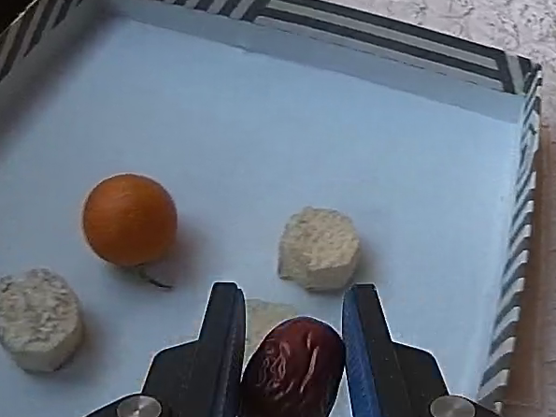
Suppose the image is cut down the middle and the two halves trade places. Would the pale rough chunk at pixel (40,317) then sit in the left-hand half?
no

With image rows numbered from the top starting at zero, is the row number of the orange at pixel (128,220) smaller than that of the pale rough chunk?
yes

Which way, right or left, would the pale rough chunk travel in the picture if someone kicked it straight away from the orange at pixel (128,220)?
left

